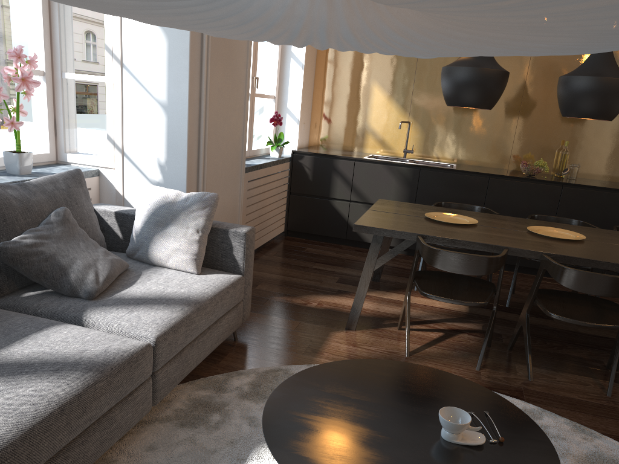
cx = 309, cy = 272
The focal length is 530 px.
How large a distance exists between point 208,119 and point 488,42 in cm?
291

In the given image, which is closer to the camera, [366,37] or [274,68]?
[366,37]

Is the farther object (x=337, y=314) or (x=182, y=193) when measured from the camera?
(x=337, y=314)

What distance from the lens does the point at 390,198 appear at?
204 inches

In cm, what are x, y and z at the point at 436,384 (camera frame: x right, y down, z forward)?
(43, 38, 183)

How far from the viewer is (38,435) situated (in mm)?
1526

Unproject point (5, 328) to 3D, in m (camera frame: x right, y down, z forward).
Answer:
(-1.14, 0.21, 2.00)

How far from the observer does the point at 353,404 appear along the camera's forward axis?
65.2 inches

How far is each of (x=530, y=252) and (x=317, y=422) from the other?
6.46 ft

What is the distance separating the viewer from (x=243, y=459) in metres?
2.07

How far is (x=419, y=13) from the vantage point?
0.68 metres

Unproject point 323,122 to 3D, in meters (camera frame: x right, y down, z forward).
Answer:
(0.16, -1.64, 5.85)

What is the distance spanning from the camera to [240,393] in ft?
8.32

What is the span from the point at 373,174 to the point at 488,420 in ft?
12.4

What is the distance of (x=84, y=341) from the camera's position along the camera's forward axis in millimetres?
1983

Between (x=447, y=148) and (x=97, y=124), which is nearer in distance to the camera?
(x=447, y=148)

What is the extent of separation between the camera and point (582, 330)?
378 cm

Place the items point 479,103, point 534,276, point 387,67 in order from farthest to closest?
point 387,67, point 534,276, point 479,103

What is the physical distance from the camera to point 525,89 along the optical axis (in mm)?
5245

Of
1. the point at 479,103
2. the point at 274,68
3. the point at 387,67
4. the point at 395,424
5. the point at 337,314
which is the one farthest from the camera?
the point at 274,68

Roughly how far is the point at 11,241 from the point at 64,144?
1.45m

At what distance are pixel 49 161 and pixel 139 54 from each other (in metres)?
0.94

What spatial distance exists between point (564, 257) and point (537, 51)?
96.9 inches
